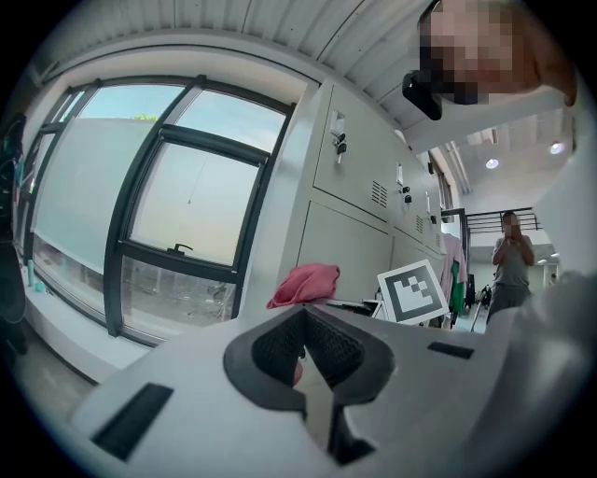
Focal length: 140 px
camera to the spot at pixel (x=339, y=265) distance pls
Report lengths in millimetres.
287 mm.
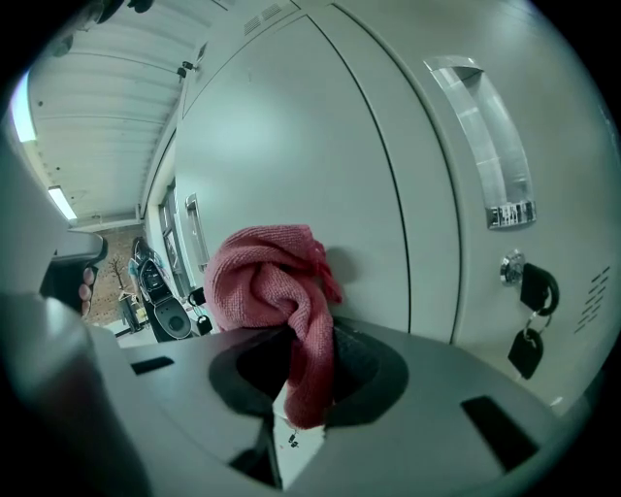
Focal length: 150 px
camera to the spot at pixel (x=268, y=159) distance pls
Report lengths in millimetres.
97 mm.
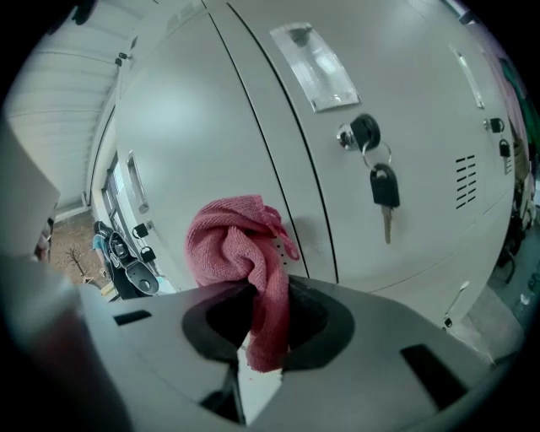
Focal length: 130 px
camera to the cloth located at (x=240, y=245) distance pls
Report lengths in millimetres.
78 mm.
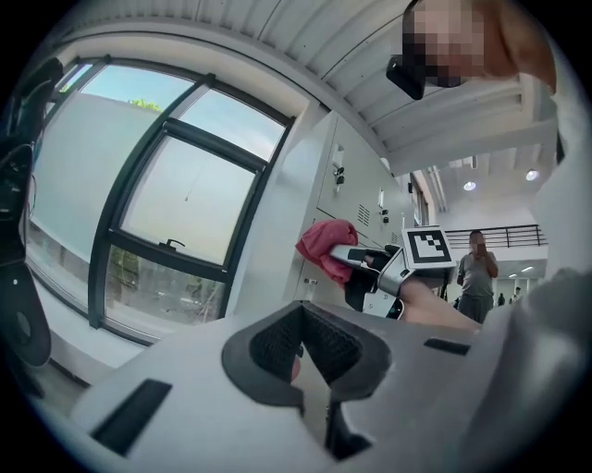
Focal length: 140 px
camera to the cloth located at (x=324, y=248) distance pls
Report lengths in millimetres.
238 mm.
